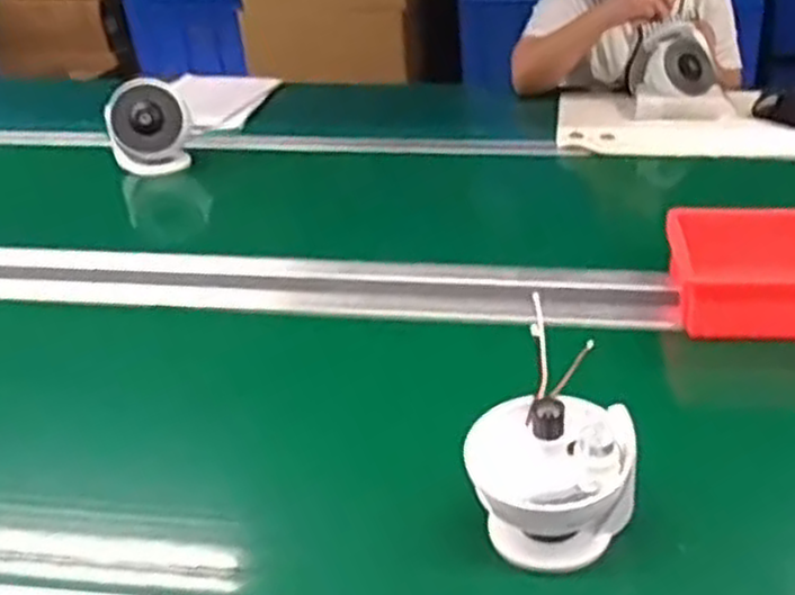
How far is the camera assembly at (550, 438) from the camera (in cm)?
64.0
